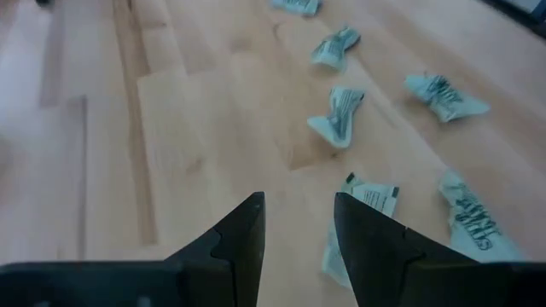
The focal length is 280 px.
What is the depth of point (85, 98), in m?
0.235
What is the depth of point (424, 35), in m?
0.235
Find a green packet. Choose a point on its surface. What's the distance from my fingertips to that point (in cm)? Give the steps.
Where the fingertips would meet: at (301, 204), depth: about 11.0 cm
Green packet: at (454, 105), depth: about 18.2 cm
Forward = object depth - fingertip depth = 18.2 - 11.0 = 7.2 cm
Right of the fingertips: about 10.9 cm
Down from the fingertips: about -5.3 cm
Distance = sqrt(forward^2 + right^2 + down^2) = sqrt(7.2^2 + 10.9^2 + (-5.3)^2) = 14.1 cm
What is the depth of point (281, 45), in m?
0.246
